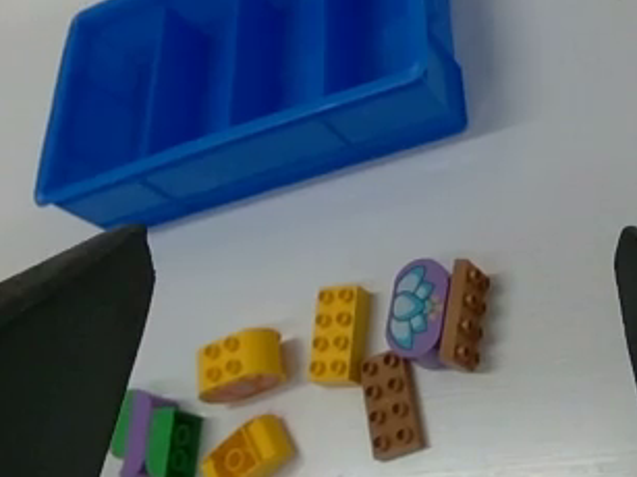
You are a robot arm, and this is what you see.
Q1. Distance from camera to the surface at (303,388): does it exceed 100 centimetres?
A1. No.

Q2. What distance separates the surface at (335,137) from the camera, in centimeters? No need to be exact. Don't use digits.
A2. Fifty-eight centimetres.

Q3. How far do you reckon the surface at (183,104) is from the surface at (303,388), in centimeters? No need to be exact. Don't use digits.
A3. Twenty-nine centimetres.

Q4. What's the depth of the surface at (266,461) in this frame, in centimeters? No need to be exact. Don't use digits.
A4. Fifty-four centimetres.

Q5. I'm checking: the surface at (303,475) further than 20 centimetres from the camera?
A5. Yes.

